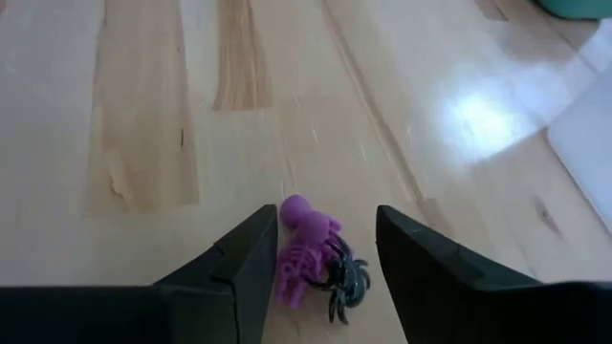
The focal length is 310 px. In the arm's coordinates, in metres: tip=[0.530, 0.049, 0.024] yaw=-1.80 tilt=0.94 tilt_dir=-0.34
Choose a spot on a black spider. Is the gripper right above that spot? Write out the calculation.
Black spider: at (347, 283)
Going straight down, the gripper lands at: (326, 233)
Error right in the image ~ 0.009 m
Error up in the image ~ -0.016 m
Image right, in the arm's axes = (cos(yaw), sin(yaw)) = (cos(-1.80), sin(-1.80)) = (-0.227, -0.974)
Image up, in the arm's axes = (-sin(yaw), cos(yaw)) = (0.974, -0.227)
Move = error right * image right + error up * image up = 0.009 * (-0.227, -0.974) + (-0.016) * (0.974, -0.227) = (-0.018, -0.005) m
Target = tip + move = (0.530, 0.049) + (-0.018, -0.005) = (0.512, 0.044) m
Length of the move = sqrt((-0.018)**2 + (-0.005)**2) = 0.019 m
Lined up (within 0.02 m)? 0.019 < 0.02, so yes
